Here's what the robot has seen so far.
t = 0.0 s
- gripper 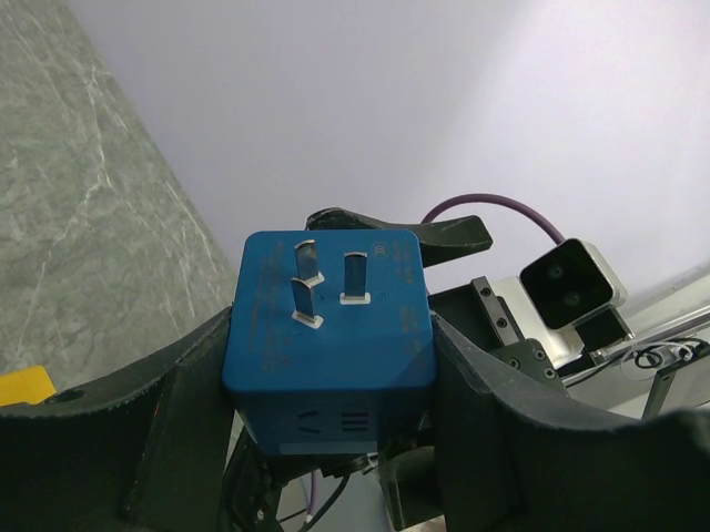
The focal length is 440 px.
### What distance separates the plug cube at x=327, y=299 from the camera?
0.130 m

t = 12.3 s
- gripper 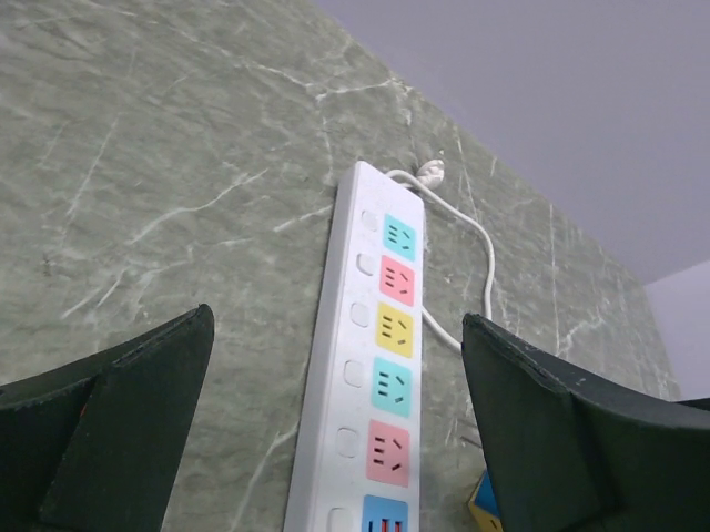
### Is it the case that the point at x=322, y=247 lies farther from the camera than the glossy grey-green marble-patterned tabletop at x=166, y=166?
yes

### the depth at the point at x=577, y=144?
0.641 m

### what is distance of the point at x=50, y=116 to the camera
0.253 m

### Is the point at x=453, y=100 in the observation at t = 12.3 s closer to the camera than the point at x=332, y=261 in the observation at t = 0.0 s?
no

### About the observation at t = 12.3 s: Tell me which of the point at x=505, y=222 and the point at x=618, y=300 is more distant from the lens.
the point at x=618, y=300

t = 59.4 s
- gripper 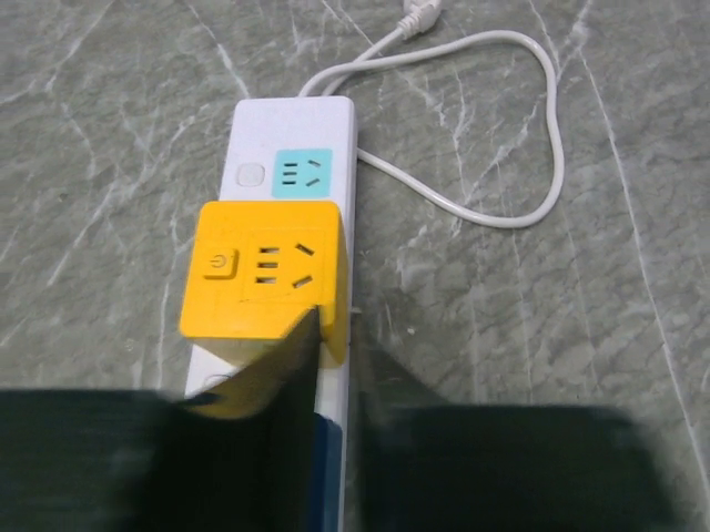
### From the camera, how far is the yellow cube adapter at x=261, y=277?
0.168 m

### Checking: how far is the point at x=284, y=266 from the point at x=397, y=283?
0.107 m

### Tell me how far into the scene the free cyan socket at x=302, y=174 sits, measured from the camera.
0.256 m

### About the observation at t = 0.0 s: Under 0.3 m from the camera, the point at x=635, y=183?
no

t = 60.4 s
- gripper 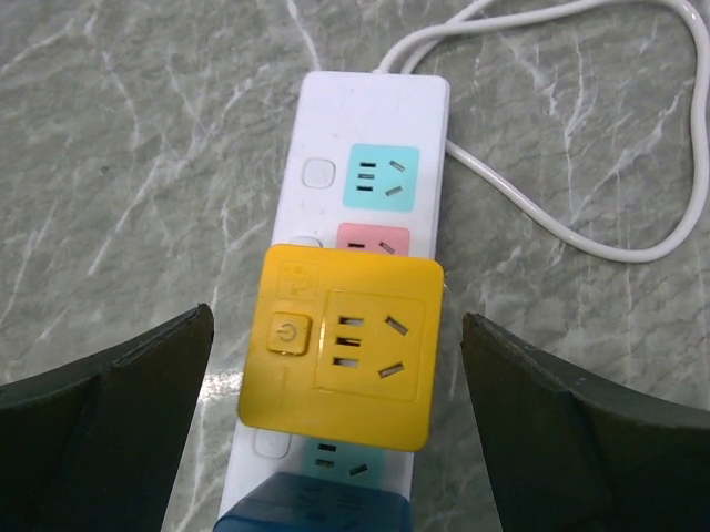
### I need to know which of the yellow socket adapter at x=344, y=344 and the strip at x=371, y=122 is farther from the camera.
the strip

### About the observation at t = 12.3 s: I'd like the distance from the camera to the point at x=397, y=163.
0.475 m

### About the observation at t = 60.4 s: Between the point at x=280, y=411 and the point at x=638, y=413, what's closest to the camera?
the point at x=638, y=413

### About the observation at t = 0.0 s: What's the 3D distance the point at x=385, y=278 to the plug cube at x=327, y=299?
0.019 m

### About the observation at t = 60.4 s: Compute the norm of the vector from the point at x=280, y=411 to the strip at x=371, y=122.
0.150 m

